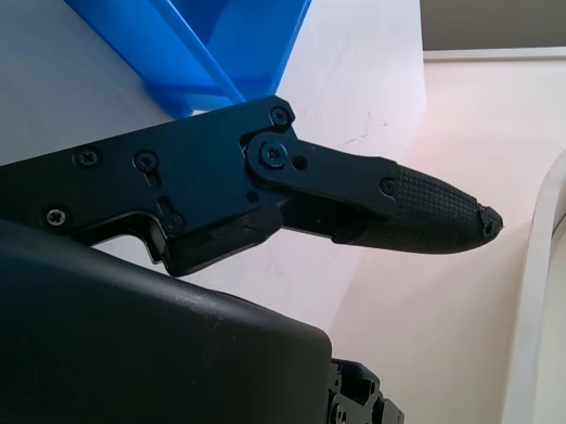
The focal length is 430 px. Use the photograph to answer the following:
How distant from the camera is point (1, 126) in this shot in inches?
8.26

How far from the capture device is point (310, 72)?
1.462 feet

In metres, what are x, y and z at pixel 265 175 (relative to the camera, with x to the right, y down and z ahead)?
(-0.003, -0.007, 0.085)

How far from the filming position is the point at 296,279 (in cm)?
49.4

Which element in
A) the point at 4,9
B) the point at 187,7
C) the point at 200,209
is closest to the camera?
the point at 200,209

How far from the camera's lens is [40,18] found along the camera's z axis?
220mm

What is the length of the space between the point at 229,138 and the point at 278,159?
0.01 meters

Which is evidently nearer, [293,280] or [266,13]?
[266,13]

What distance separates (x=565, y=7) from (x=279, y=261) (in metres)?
1.70

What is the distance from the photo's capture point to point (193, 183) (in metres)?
0.08

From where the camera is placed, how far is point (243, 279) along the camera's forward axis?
40.1cm

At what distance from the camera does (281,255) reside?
45.6 centimetres

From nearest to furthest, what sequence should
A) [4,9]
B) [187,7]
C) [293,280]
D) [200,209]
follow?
[200,209] → [4,9] → [187,7] → [293,280]

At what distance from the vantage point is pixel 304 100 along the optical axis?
0.44m

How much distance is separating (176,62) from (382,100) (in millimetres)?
440

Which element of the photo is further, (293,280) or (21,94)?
(293,280)

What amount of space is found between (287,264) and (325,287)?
0.12 meters

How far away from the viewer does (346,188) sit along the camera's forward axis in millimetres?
90

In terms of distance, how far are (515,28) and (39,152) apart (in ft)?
6.08

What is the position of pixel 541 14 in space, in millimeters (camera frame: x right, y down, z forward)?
(970, -741, 1560)

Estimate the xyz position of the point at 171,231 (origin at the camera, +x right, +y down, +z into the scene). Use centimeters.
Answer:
(-2.0, 0.4, 8.0)

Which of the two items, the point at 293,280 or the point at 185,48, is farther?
the point at 293,280

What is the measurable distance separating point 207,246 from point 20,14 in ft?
0.65
